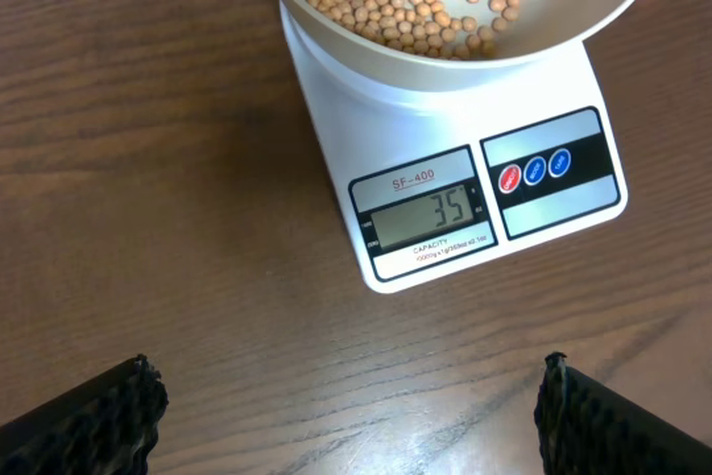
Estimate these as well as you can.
[request] find the forward offset of the display at (437, 211) from the fingertips along the approach axis
In millimetres, please. Format: JSON
[reply] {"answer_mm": 136}
[request] Along the approach vector, what's the offset from the TCP to the white scale at (477, 172), in millimetres? Format: JSON
[reply] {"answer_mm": 146}
[request] What would it take, sideways and vertically, for the arm to point at the white bowl at (417, 71), in millimetres? Format: JSON Count left and down as positive.
[reply] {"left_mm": -23, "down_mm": -58}
[request] Is the gripper going to be short of the white bowl at (417, 71) even after moving 40 mm in the direction it points? Format: JSON
[reply] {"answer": true}
[request] Please report the up or down distance, in the wrist camera image, between the gripper's pointing line and the white scale at (477, 172). In millimetres, please. Format: JSON Use signs: + is down.
[reply] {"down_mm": -5}
[request] hand lined up w/ the display at (437, 211) to within 20 mm? Format: JSON
[reply] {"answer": false}
